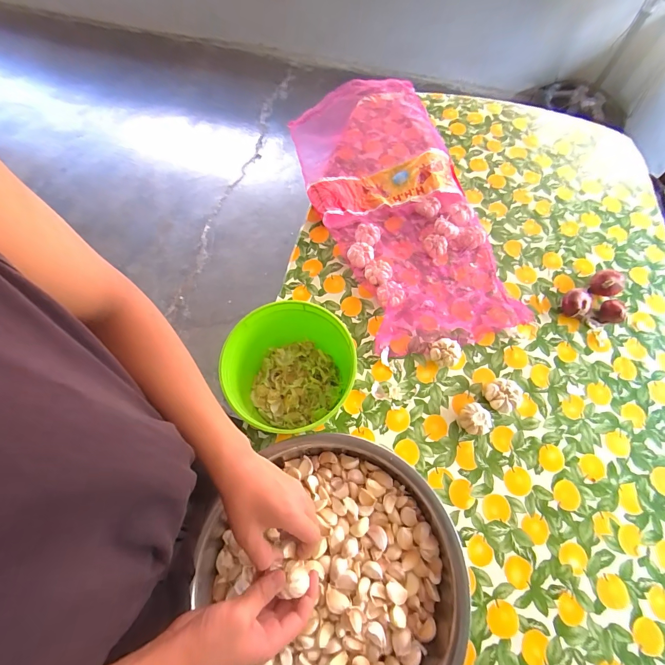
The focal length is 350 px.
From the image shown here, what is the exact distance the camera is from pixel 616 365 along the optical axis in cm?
72.1

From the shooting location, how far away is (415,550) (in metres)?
0.51

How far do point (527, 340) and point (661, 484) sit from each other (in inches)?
13.05

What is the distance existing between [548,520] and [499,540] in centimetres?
9.2

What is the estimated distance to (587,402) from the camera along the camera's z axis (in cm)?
69.0

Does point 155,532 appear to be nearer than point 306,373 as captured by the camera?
Yes

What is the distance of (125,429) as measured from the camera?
25.1 centimetres

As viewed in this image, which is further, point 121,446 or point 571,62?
point 571,62

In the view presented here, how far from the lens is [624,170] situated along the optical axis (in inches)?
36.90

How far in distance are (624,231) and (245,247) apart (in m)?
1.37

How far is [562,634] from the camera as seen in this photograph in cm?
54.3

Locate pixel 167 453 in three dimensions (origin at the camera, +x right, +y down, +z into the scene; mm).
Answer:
(-139, 102, 297)

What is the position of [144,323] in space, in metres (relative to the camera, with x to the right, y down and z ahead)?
(-0.200, -0.010, 0.374)

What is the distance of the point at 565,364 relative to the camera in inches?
28.34

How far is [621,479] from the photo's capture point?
0.63m

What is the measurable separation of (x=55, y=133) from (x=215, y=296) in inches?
54.83

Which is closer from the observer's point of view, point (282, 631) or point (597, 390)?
point (282, 631)

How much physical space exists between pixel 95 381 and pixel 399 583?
18.85 inches

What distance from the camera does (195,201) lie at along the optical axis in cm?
176.2

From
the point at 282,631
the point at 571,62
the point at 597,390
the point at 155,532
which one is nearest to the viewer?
the point at 155,532

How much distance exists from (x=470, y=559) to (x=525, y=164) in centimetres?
95.6

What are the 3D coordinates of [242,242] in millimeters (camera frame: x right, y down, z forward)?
(-425, -423, 1656)

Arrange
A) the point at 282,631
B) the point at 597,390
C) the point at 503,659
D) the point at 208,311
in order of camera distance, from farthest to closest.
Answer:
the point at 208,311, the point at 597,390, the point at 503,659, the point at 282,631
